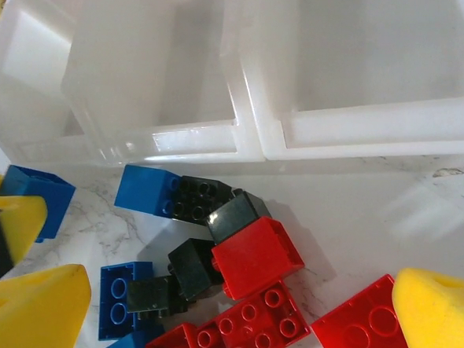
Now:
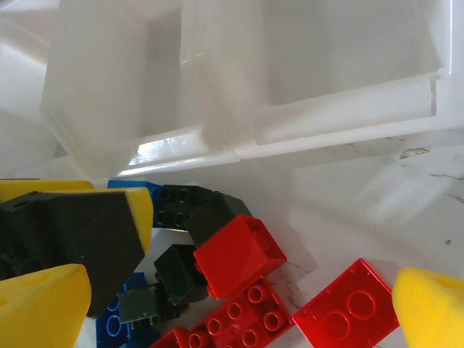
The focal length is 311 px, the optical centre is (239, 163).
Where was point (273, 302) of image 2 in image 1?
[289, 307]
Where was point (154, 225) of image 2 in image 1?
[170, 216]
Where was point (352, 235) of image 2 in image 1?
[375, 248]
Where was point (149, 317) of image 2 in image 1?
[158, 310]
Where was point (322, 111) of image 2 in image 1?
[362, 121]
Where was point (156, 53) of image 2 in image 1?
[182, 38]
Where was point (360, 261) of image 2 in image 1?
[387, 277]
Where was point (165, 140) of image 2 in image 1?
[189, 131]
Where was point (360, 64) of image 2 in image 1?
[399, 75]
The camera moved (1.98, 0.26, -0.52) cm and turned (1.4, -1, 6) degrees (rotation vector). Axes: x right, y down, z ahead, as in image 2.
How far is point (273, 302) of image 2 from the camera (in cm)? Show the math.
Match in image 1: (289, 307)
Lens distortion: small
With the camera's turn undone = (289, 307) rotated by (-1.4, 1, -6) degrees = (311, 310)
Shift in x = 311 - 273 = 38 px
Pixels from centre = 311 - 239 = 72 px
Depth = (focal length * move right - pixels from centre * move ahead) / shift = (311 * 1.98 - 72 * (-0.52)) / 38 = (615.78 - (-37.44)) / 38 = 653.22 / 38 = 17.2 cm
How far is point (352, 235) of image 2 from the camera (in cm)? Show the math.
Match in image 1: (375, 248)
Lens distortion: small
With the camera's turn undone = (375, 248) rotated by (-1.4, 1, -6) degrees = (391, 242)
Shift in x = 391 - 352 = 39 px
Pixels from centre = 391 - 239 = 152 px
Depth = (focal length * move right - pixels from centre * move ahead) / shift = (311 * 1.98 - 152 * (-0.52)) / 39 = (615.78 - (-79.04)) / 39 = 694.82 / 39 = 17.8 cm
